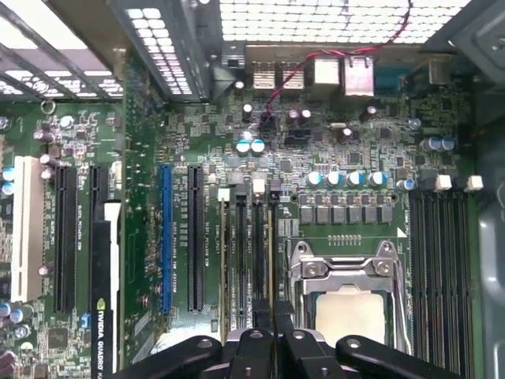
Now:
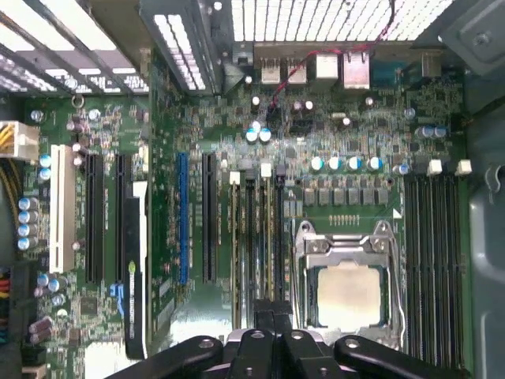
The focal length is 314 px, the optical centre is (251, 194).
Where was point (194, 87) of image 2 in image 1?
[179, 92]
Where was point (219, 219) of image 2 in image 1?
[207, 239]
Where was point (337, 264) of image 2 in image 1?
[337, 289]
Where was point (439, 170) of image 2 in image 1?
[448, 185]
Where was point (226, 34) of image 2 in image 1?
[214, 32]
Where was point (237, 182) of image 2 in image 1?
[227, 199]
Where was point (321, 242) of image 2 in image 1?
[319, 265]
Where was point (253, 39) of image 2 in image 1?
[245, 39]
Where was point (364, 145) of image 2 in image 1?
[366, 158]
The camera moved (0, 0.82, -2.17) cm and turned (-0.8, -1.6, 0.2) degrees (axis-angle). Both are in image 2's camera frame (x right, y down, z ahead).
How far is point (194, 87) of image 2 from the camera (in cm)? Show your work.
In image 1: (179, 92)
Lens distortion: small
Without the rotation = (179, 92) rotated by (0.8, 1.6, -0.2) degrees = (188, 88)
Shift in x = 188 − 194 = -6 px, too small to triangulate
Estimated depth ≈ 21.1 cm
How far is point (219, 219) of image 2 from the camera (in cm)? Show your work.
In image 1: (207, 239)
Lens distortion: small
Without the rotation = (207, 239) rotated by (0.8, 1.6, -0.2) degrees = (216, 235)
Shift in y = 235 − 219 = 16 px
Pixels from centre = 235 − 194 = 41 px
Depth = (focal length × move down − pixels from centre × move ahead) / shift = (314 × 0.82 − 41 × (-2.17)) / 16 = (257.48 − (-88.97)) / 16 = 346.45 / 16 = 21.7 cm
